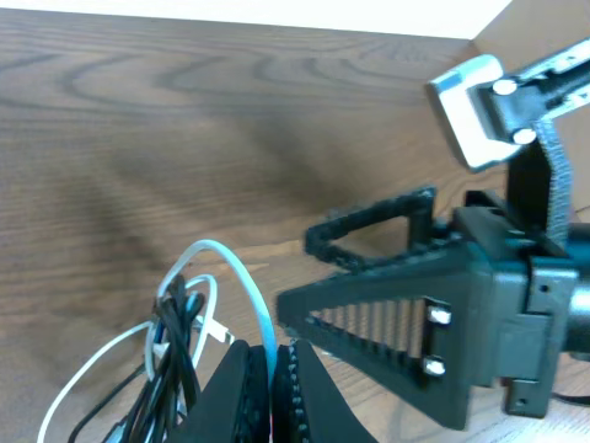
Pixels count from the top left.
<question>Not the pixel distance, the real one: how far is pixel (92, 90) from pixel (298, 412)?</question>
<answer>Roughly 17.9 in in a straight line.</answer>
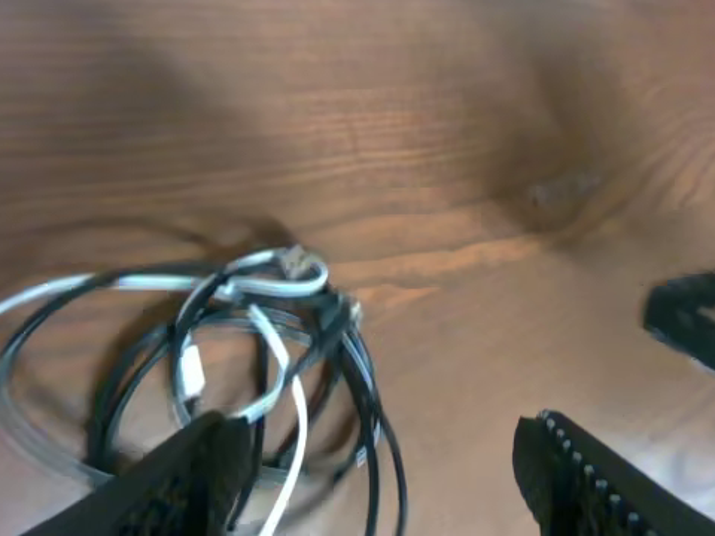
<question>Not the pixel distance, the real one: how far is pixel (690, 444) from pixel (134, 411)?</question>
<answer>Roughly 16.1 in in a straight line.</answer>
